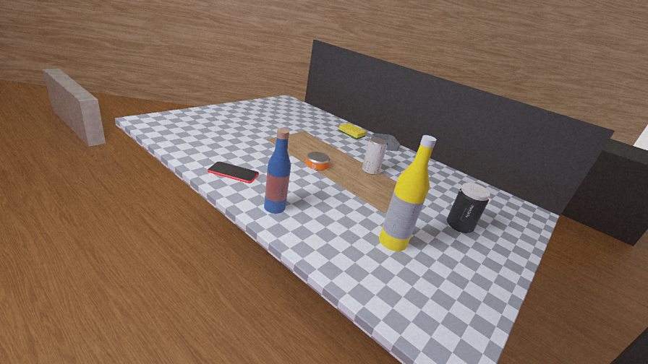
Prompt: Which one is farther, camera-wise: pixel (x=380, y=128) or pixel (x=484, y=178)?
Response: That would be pixel (x=380, y=128).

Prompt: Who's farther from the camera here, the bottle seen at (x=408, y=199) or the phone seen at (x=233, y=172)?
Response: The more distant is the phone.

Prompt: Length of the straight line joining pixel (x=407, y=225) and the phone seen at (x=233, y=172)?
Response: They're about 55cm apart.

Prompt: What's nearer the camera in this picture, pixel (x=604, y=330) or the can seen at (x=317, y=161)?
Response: Closer: the can seen at (x=317, y=161)

